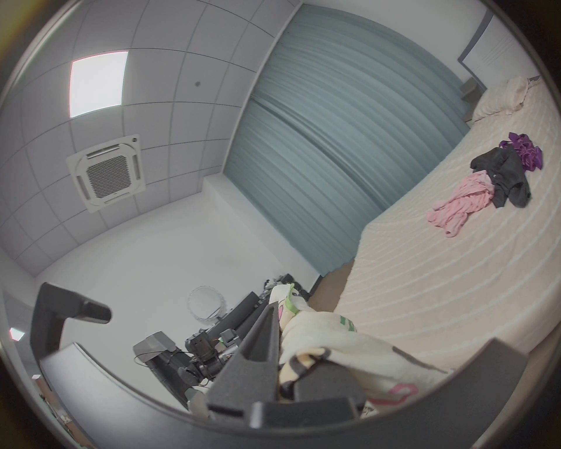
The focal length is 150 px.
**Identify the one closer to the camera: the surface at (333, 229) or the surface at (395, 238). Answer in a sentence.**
Between the surface at (395, 238) and the surface at (333, 229), the nearer to the camera turns out to be the surface at (395, 238).

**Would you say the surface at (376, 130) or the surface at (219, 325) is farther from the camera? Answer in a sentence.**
Checking the surface at (376, 130) against the surface at (219, 325), the farther from the camera turns out to be the surface at (219, 325).

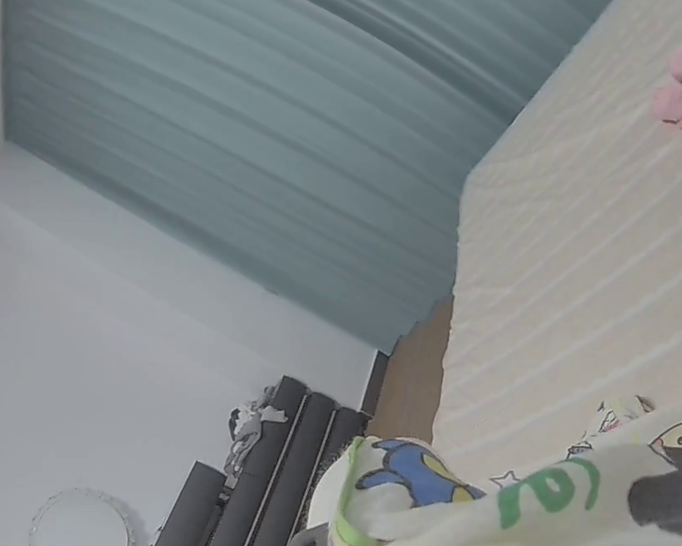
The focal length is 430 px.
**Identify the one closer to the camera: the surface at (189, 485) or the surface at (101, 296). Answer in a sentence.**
Between the surface at (101, 296) and the surface at (189, 485), the nearer to the camera turns out to be the surface at (189, 485).

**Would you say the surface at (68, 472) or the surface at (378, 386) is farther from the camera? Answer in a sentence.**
Checking the surface at (68, 472) against the surface at (378, 386), the farther from the camera turns out to be the surface at (378, 386).

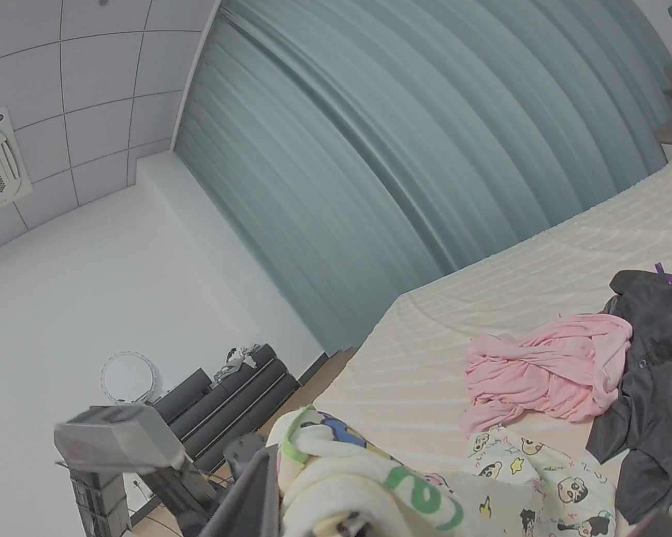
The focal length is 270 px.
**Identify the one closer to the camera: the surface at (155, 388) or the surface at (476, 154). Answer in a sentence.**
Between the surface at (476, 154) and the surface at (155, 388), the nearer to the camera turns out to be the surface at (476, 154).

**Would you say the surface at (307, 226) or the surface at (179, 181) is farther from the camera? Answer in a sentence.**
Checking the surface at (307, 226) against the surface at (179, 181), the farther from the camera turns out to be the surface at (179, 181).

